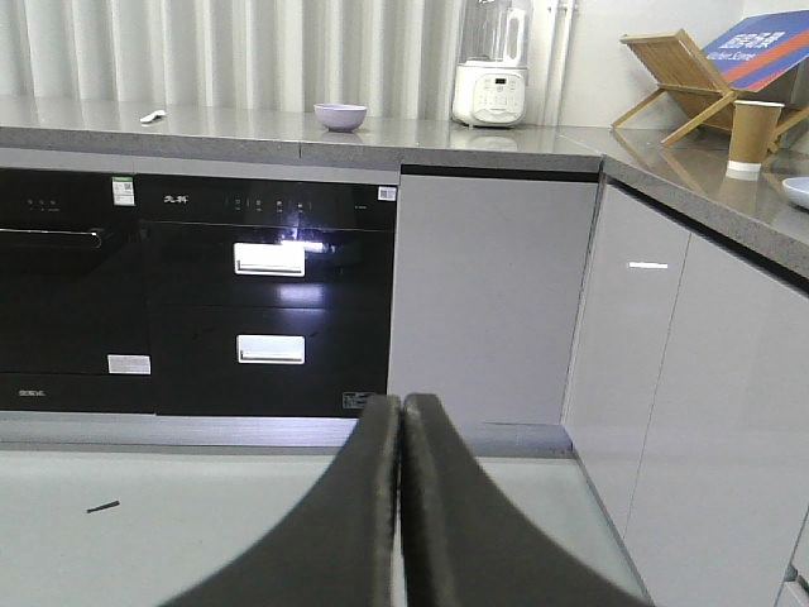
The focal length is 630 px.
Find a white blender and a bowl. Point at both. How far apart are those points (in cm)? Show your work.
White blender: at (493, 60), depth ≈ 183.4 cm
Bowl: at (338, 116), depth ≈ 154.3 cm
Offset in the image plane ≈ 48.5 cm
Depth offset = 183.4 − 154.3 = 29.1 cm
Total distance = √(offset in the image plane² + depth offset²) = √(48.5² + 29.1²) = 56.6 cm
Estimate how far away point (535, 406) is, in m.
1.69
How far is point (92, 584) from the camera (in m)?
1.24
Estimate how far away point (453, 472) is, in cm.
8.9
